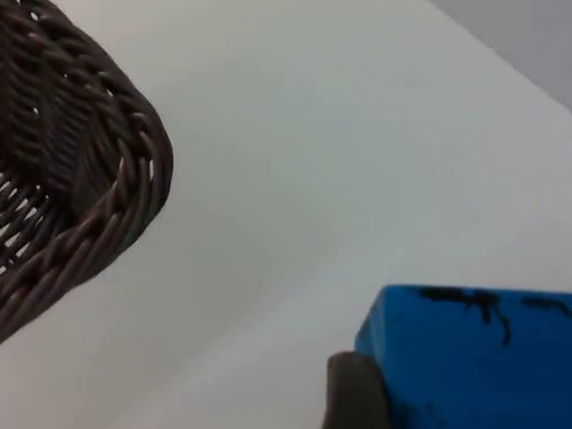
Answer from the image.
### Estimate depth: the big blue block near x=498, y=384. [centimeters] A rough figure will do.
about 11 cm

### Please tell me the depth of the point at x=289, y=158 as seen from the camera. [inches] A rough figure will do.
about 23 in

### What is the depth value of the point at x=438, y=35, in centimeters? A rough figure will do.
about 66 cm

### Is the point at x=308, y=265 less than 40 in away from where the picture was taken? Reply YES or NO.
YES

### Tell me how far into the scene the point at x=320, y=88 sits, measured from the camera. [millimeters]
about 619 mm

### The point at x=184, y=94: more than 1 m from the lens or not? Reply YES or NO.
NO

